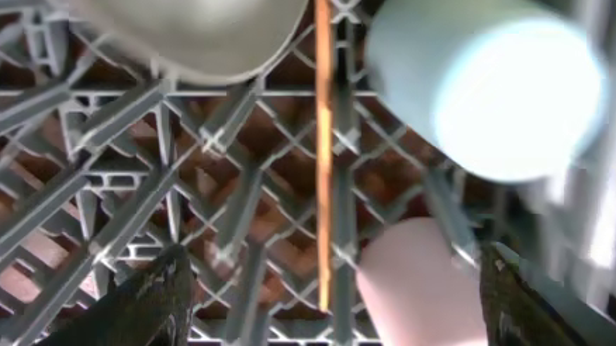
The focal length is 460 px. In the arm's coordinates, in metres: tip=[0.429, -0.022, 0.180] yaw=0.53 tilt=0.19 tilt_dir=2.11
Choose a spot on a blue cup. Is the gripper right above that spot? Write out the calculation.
Blue cup: at (487, 65)
Where the gripper would land: (338, 131)
Error right in the picture ≈ 0.046 m
Error up in the picture ≈ 0.035 m
Picture right, in the arm's axes = (cos(yaw), sin(yaw)) = (cos(0.53), sin(0.53)) = (0.863, 0.506)
Picture up, in the arm's axes = (-sin(yaw), cos(yaw)) = (-0.506, 0.863)
Move = error right · picture right + error up · picture up = 0.046 · (0.863, 0.506) + 0.035 · (-0.506, 0.863) = (0.022, 0.053) m
New position = tip + move = (0.429, -0.022) + (0.022, 0.053) = (0.451, 0.031) m
Length of the move = √(0.022² + 0.053²) = 0.057 m
Lined up (within 0.02 m)? 0.057 ≥ 0.02, so no
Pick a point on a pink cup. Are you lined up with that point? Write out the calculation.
Pink cup: at (416, 290)
Where the gripper would land: (338, 131)
Error right in the picture ≈ 0.040 m
Error up in the picture ≈ -0.090 m
Picture right, in the arm's axes = (cos(yaw), sin(yaw)) = (cos(0.53), sin(0.53)) = (0.863, 0.506)
Picture up, in the arm's axes = (-sin(yaw), cos(yaw)) = (-0.506, 0.863)
Move = error right · picture right + error up · picture up = 0.040 · (0.863, 0.506) + (-0.090) · (-0.506, 0.863) = (0.080, -0.057) m
New position = tip + move = (0.429, -0.022) + (0.080, -0.057) = (0.509, -0.079) m
Length of the move = √(0.080² + (-0.057)²) = 0.098 m
Lined up (within 0.02 m)? 0.098 ≥ 0.02, so no
